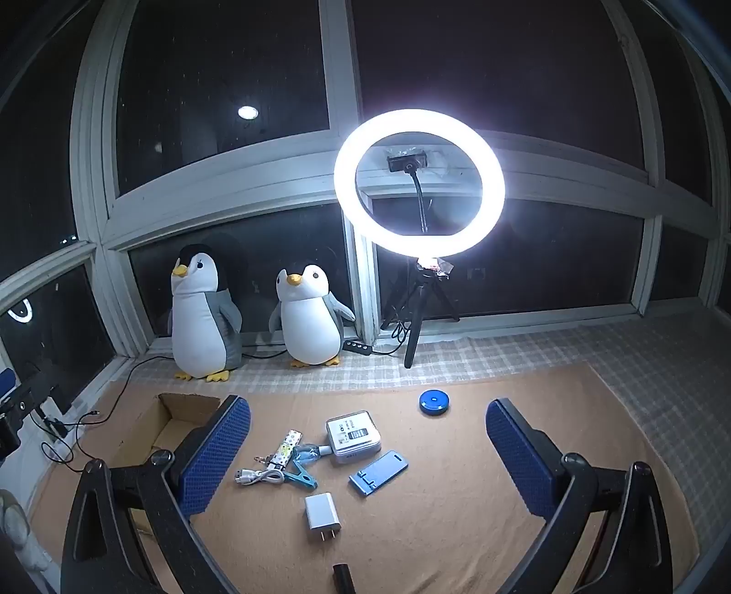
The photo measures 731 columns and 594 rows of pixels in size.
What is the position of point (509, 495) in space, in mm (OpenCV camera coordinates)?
(184, 232, 277)

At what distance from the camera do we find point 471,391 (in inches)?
18.35

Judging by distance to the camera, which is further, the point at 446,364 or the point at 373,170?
the point at 446,364

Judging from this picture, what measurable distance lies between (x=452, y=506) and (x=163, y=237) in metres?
0.816

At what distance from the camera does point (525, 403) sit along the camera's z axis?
417mm

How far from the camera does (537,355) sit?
532 millimetres

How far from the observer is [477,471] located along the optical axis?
322 millimetres

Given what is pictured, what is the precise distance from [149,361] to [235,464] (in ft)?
1.727

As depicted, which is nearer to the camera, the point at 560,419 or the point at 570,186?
the point at 560,419

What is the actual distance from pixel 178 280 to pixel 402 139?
1.750ft

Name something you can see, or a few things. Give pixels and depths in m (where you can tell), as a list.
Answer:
- round blue disc [433,402]: 0.439 m
- patterned stick [287,449]: 0.376 m
- lit ring light [420,184]
- blue phone stand [378,471]: 0.341 m
- white charger plug [323,510]: 0.274 m
- white square case [353,435]: 0.381 m

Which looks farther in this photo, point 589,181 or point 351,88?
point 589,181

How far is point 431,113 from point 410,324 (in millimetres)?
404

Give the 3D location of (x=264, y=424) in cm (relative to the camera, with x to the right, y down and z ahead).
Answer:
(-17.6, 18.5, 43.7)

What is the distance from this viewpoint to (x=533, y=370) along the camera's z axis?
0.491 m

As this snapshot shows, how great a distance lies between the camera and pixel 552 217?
54.3 centimetres

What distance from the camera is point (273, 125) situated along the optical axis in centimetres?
44.7

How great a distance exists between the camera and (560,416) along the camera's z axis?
0.373 metres
